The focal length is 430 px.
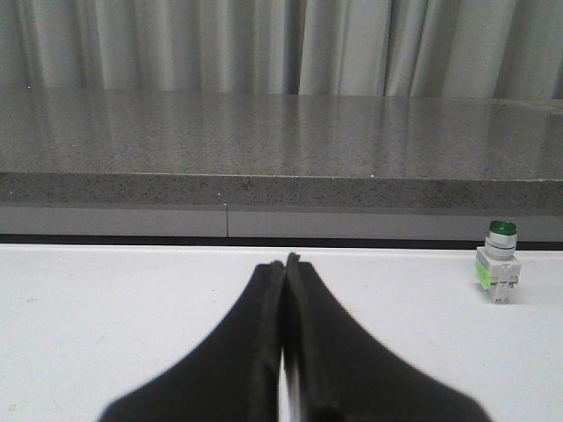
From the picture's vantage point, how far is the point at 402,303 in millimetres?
440

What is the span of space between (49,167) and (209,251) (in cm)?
21.5

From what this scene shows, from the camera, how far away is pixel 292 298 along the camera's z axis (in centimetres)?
10.5

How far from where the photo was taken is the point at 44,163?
53.3cm

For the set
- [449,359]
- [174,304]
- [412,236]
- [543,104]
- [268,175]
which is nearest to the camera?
[449,359]

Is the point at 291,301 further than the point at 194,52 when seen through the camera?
No

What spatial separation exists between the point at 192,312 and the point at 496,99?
95.5 cm

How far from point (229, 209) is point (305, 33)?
0.655m

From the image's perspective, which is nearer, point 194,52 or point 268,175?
point 268,175

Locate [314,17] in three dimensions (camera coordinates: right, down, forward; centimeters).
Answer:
(7.6, -41.2, 102.5)

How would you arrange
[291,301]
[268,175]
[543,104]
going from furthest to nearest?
[543,104], [268,175], [291,301]

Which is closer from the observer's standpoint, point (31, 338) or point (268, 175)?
point (31, 338)

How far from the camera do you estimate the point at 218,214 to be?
0.538 m

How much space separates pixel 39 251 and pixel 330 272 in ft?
1.145

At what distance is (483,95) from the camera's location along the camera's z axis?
1.134m

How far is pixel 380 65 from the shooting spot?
3.489ft

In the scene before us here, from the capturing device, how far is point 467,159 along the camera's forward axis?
0.580 m

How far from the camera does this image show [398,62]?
1.065 meters

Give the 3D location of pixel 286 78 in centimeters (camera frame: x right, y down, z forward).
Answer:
(1.0, -28.5, 109.0)

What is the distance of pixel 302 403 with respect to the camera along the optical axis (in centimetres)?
7.3

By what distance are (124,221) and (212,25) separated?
0.675 meters

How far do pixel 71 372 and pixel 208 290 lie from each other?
0.480 ft

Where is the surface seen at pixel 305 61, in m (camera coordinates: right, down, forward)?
(0.057, -0.320, 1.060)
